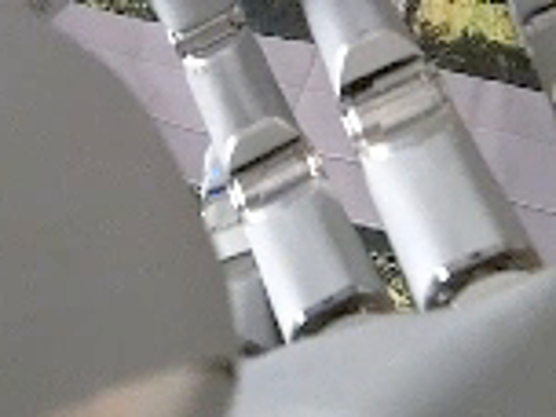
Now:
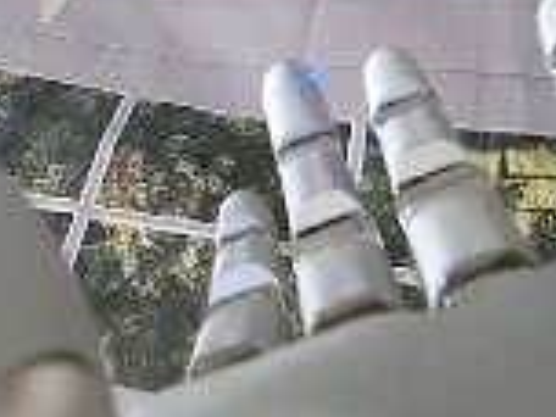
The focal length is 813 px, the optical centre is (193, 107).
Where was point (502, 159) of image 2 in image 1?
hidden
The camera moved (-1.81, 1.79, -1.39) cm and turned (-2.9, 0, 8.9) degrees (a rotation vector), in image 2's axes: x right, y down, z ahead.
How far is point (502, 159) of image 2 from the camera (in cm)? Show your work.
Match in image 1: hidden, so can't triangulate
Depth: about 59.6 cm
